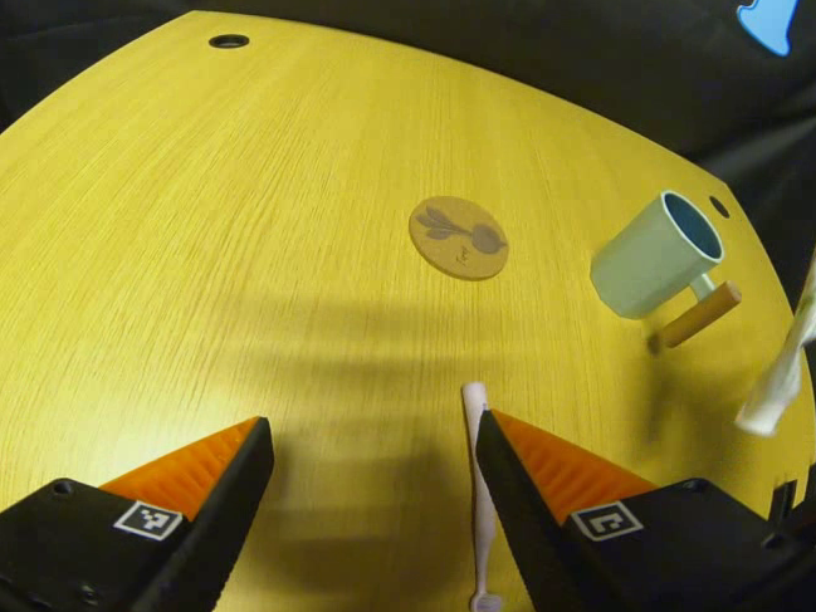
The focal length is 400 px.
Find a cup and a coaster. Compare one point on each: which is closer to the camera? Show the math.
Cup: pixel (656, 251), depth ~ 23.8 cm
Coaster: pixel (459, 238), depth ~ 26.8 cm
Comparison: 23.8 < 26.8
Closer: cup
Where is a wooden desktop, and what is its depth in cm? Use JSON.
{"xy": [179, 300], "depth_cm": 18.5}
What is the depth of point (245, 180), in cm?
24.9
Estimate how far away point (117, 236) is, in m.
0.19
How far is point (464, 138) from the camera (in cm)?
36.2
